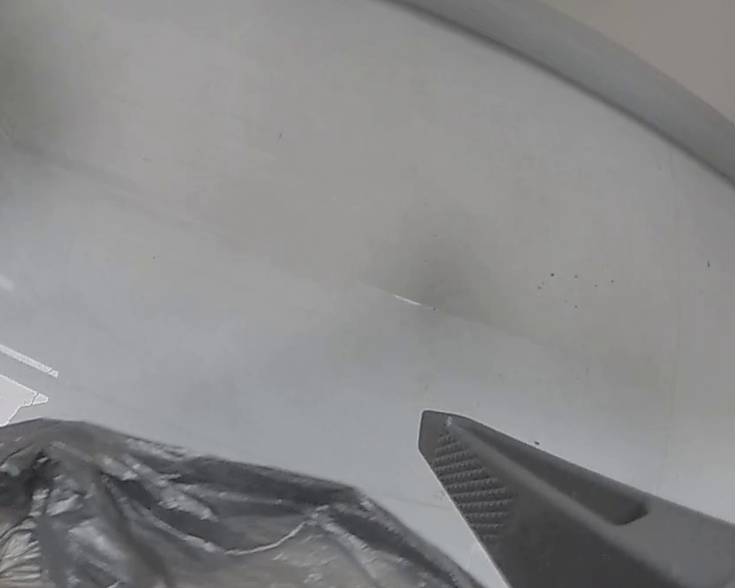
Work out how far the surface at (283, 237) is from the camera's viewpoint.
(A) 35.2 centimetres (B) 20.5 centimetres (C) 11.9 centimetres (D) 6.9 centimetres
(A)
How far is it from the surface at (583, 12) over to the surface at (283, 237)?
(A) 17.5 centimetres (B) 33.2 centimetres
(B)
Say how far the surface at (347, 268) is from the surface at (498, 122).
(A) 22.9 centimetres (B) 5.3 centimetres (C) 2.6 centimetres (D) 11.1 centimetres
(A)
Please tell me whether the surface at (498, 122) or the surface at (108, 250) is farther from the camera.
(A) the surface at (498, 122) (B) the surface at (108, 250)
(A)
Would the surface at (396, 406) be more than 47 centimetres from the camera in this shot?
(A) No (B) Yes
(A)
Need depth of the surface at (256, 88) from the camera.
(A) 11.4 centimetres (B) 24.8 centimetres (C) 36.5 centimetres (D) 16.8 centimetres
(C)
